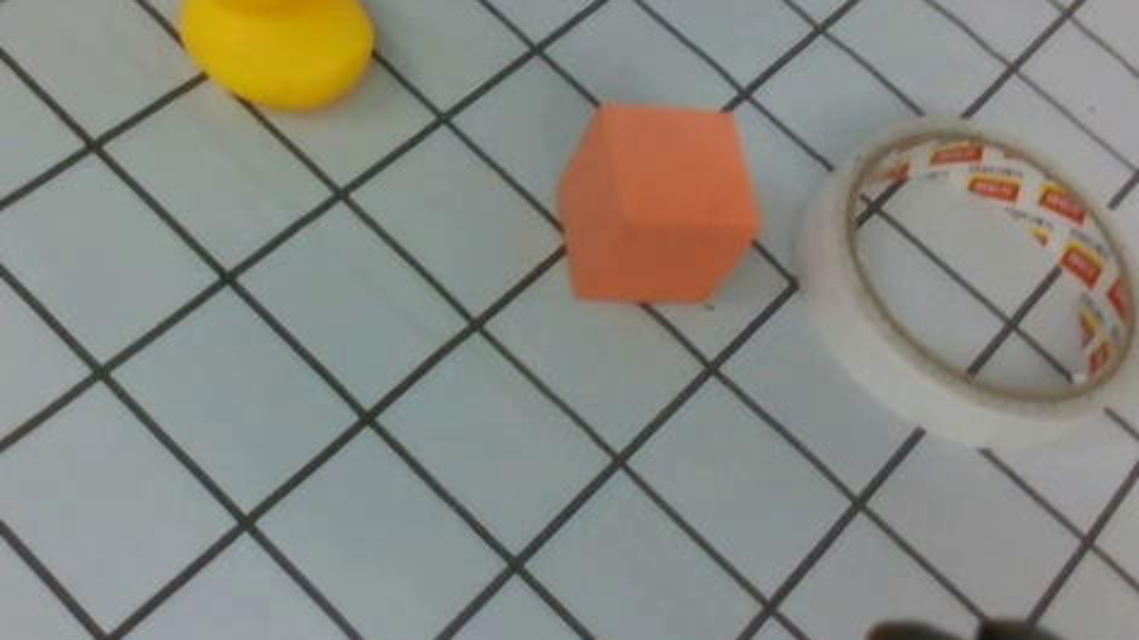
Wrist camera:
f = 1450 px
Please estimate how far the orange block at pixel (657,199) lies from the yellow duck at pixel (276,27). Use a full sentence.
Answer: The segment joining the orange block at pixel (657,199) and the yellow duck at pixel (276,27) has a length of 4.1 in.
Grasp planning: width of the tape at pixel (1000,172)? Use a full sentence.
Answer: The tape at pixel (1000,172) measures 3.5 in across.
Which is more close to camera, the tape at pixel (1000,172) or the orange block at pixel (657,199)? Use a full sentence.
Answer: Of the tape at pixel (1000,172) and the orange block at pixel (657,199), nearest the camera position is the orange block.
